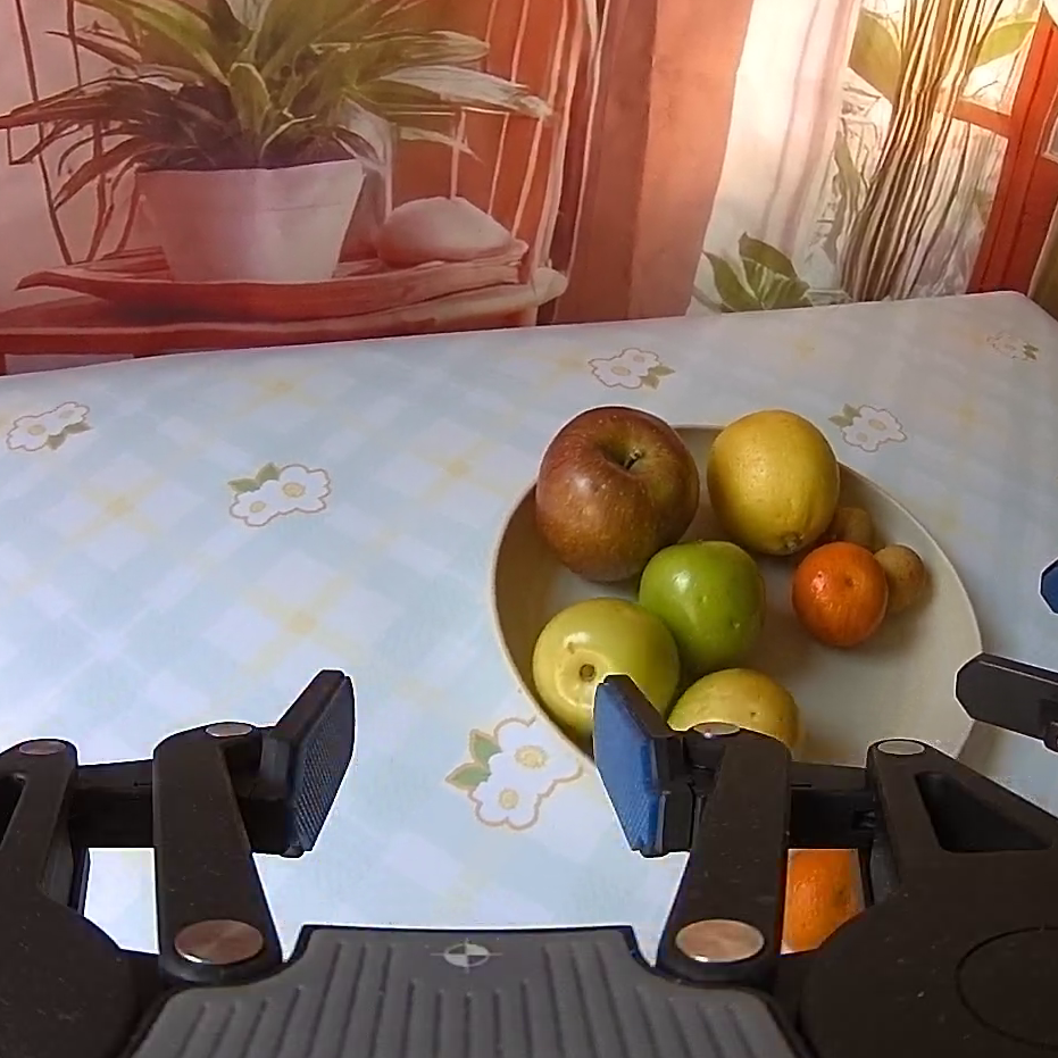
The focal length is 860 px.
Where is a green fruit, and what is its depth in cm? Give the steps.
Position in the image: (702, 591)
Endpoints: (672, 545), (746, 653)
Size in the image = √((746 − 672)² + (653 − 545)²) = 131 px
Real size ≈ 4.5 cm
Depth = focal length × real size ÷ size in the image = 860 × 4.5 ÷ 131 = 29.5 cm
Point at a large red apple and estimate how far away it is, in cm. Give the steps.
Position in the image: (614, 483)
Endpoints: (547, 545), (677, 434)
Size in the image = √((677 − 547)² + (545 − 434)²) = 171 px
Real size ≈ 6.4 cm
Depth = focal length × real size ÷ size in the image = 860 × 6.4 ÷ 171 = 32.2 cm
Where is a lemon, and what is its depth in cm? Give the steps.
Position in the image: (772, 467)
Endpoints: (773, 410), (773, 554)
Size in the image = 554 − 410 = 144 px
Real size ≈ 5.7 cm
Depth = focal length × real size ÷ size in the image = 860 × 5.7 ÷ 144 = 34.0 cm
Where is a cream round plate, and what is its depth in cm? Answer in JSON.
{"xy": [885, 688], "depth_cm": 29.6}
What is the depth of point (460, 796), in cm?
26.6
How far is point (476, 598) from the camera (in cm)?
33.0
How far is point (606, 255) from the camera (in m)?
0.591
